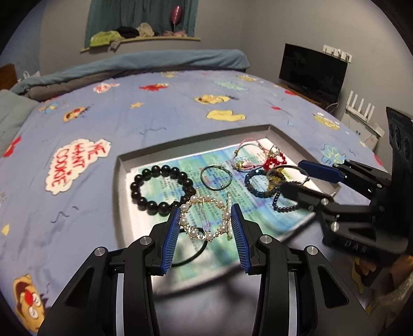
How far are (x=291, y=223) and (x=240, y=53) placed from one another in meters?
1.282

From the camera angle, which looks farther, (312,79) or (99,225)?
(312,79)

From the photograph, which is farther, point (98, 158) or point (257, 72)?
point (257, 72)

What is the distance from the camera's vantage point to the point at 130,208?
18.3 centimetres

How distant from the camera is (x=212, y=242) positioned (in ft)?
0.529

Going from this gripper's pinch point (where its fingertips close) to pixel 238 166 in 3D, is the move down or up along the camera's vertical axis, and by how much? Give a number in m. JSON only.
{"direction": "up", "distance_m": 0.043}

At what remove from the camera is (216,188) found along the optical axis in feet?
0.710

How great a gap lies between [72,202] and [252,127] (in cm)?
33.6

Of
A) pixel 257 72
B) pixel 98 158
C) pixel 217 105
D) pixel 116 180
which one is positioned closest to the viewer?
pixel 116 180

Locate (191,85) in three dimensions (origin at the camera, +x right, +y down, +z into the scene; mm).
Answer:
(-63, -366, 612)

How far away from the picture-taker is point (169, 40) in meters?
1.544

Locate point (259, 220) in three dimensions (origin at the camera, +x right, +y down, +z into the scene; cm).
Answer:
(6.6, 6.2, 18.4)

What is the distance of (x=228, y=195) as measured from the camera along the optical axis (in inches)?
8.20

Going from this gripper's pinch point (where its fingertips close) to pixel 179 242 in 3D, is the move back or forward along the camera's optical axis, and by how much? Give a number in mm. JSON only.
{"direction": "forward", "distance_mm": 28}

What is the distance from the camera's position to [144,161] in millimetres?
232

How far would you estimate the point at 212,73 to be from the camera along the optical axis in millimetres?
881

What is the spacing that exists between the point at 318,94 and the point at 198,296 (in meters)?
1.645

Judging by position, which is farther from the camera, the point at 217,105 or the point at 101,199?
the point at 217,105

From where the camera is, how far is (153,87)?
57.0 cm

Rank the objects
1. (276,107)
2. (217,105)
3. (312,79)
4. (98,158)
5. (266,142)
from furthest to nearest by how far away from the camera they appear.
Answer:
(312,79) > (276,107) > (217,105) > (266,142) > (98,158)

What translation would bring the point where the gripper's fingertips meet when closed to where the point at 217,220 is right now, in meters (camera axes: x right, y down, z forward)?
(0.013, 0.025, 0.052)

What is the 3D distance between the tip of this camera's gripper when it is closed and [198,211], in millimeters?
63

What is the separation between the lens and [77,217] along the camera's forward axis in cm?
15.7

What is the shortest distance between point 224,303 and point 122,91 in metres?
0.727

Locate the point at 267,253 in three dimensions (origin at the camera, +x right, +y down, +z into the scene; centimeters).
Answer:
(3.0, 4.1, 6.8)

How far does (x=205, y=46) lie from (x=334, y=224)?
2515 millimetres

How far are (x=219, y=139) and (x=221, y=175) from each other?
0.238 ft
